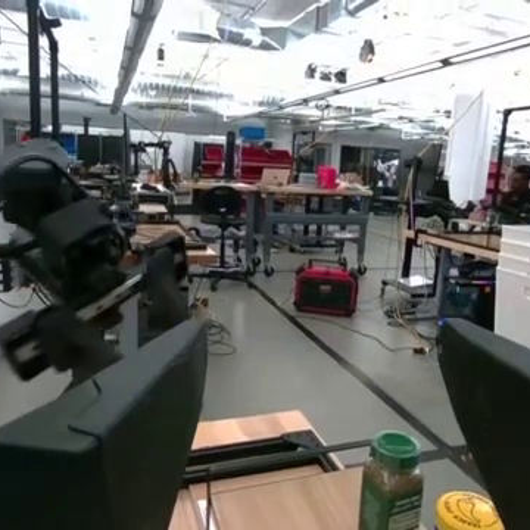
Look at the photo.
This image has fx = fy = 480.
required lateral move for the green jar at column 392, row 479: right
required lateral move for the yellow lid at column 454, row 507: right
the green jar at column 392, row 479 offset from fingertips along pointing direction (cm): 23.3
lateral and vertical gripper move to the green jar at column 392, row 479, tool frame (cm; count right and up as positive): [9.1, -27.5]
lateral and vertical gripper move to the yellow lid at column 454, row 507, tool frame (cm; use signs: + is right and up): [12.1, -24.0]
